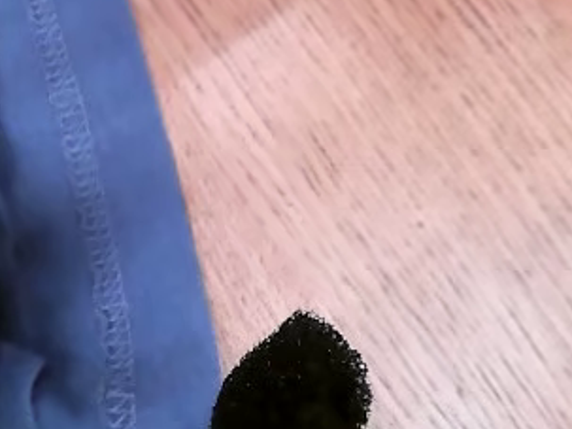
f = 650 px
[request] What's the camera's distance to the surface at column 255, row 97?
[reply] In this image, the depth of the surface at column 255, row 97 is roughly 15 cm.
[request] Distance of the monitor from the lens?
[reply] The camera can't see the monitor from here.
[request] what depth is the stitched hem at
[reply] The distance from the camera to the stitched hem comes out to 14 cm.
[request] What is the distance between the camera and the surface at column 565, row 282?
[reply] The surface at column 565, row 282 is at a depth of 16 cm.
